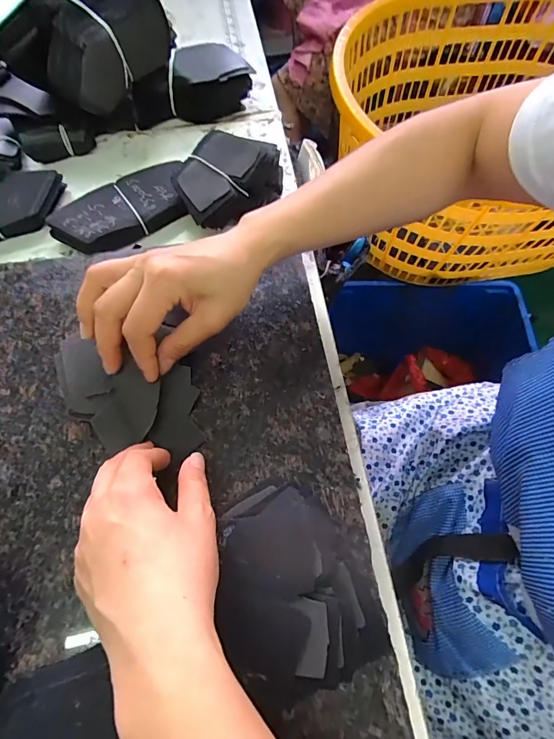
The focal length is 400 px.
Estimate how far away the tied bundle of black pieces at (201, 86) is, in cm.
51.9
